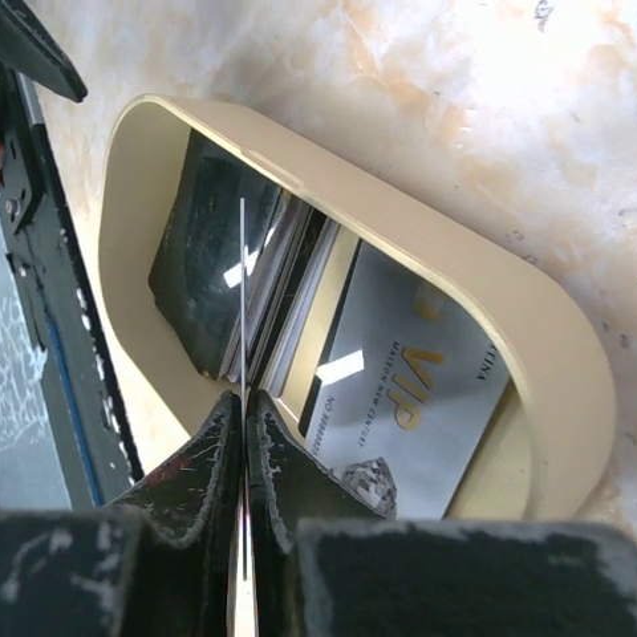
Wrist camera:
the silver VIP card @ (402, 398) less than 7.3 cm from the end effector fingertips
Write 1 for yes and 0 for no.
1
